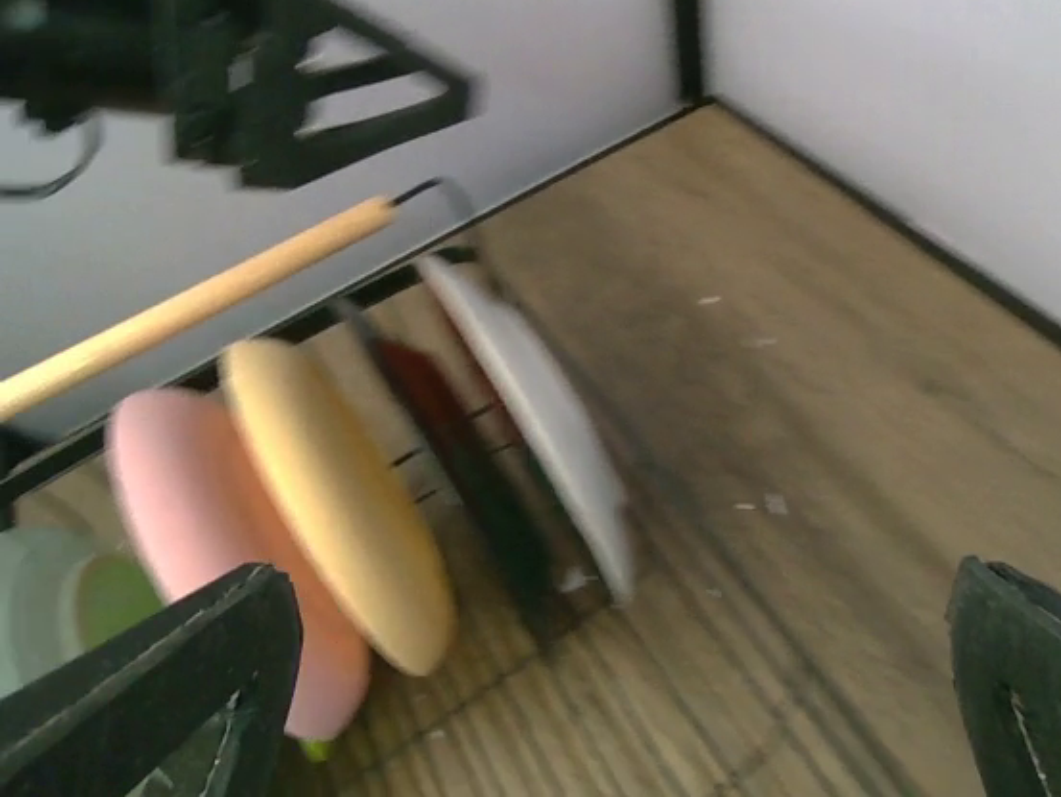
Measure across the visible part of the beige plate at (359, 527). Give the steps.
Physical size ≈ 17.9 cm
Edge pixels: (238, 344), (444, 654)
Apparent size = √((444 − 238)² + (654 − 344)²) = 372 px
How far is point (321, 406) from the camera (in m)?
0.35
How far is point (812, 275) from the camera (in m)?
0.61
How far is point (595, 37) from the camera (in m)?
0.72
